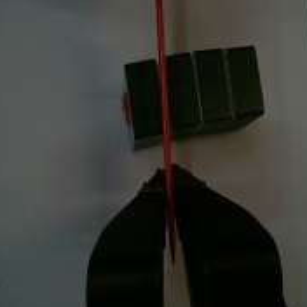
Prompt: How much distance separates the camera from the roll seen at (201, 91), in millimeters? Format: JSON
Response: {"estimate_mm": 151}

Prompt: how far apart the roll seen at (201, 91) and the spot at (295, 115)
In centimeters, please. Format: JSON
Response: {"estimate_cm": 8.9}

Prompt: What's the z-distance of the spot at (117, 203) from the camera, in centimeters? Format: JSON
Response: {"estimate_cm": 17.6}

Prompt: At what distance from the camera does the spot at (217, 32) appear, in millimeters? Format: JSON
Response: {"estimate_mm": 194}

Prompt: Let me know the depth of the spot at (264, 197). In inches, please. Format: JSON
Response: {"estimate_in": 7.3}

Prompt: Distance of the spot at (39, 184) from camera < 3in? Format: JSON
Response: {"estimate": false}

